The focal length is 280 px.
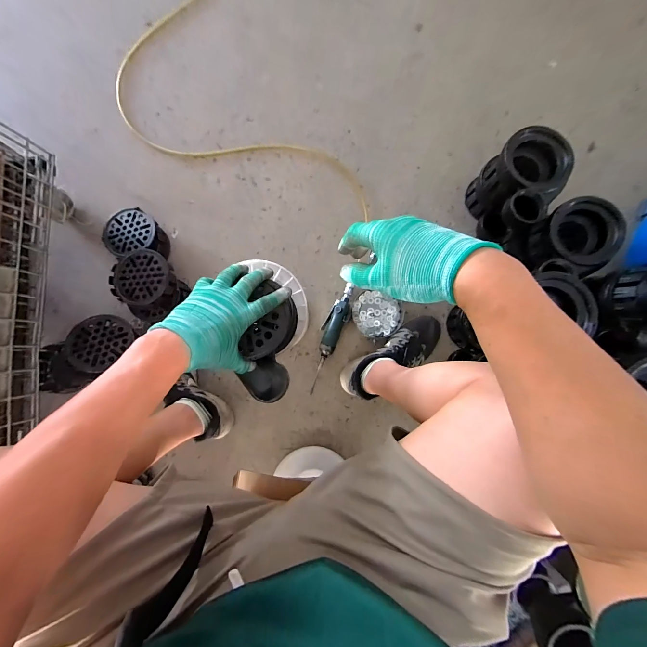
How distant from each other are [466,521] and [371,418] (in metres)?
0.459

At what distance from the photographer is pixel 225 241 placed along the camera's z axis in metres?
0.758

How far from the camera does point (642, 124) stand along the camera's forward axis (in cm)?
69.2

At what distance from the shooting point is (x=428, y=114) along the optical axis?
736mm

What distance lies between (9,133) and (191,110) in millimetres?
403

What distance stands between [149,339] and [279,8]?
0.978 metres

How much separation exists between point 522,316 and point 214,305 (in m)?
0.340

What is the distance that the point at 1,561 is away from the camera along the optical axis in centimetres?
19.6

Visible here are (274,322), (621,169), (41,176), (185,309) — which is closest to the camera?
(185,309)

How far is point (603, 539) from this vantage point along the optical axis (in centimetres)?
19.3

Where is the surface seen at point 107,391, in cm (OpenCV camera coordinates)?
(-21.0, 6.6, 27.1)

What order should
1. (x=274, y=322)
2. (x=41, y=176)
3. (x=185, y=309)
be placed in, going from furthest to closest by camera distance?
1. (x=41, y=176)
2. (x=274, y=322)
3. (x=185, y=309)

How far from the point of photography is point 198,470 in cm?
72.6

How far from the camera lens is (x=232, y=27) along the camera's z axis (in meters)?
0.771

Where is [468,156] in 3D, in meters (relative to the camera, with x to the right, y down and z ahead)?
(0.396, -0.457, 0.763)

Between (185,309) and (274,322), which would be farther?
(274,322)

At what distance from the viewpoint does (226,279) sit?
15.93 inches

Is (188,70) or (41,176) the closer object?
(41,176)

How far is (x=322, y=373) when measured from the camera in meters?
0.749

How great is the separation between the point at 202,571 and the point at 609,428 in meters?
0.431

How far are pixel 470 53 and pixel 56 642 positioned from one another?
132.5 cm

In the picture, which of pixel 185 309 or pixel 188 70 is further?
pixel 188 70

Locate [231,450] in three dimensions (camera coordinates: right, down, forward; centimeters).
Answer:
(-24.0, 33.2, 73.2)
